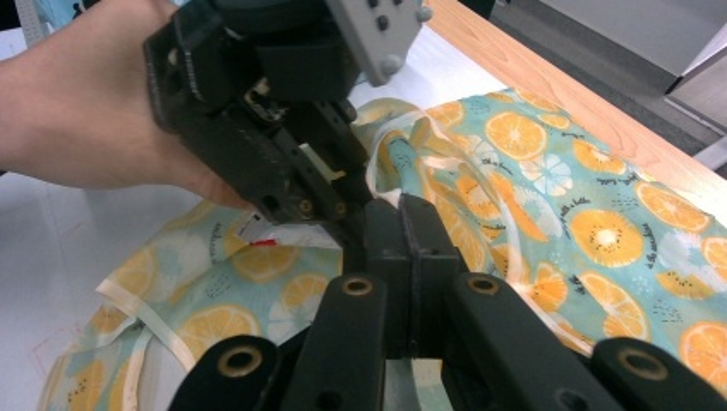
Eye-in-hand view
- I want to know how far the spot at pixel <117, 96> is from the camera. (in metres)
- about 0.146 m
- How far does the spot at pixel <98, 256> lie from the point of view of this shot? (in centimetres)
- about 25.2 cm
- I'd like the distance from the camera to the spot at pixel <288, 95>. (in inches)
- about 4.9 in
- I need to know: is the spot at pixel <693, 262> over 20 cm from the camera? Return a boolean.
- true
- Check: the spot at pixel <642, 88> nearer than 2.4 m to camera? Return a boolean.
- true
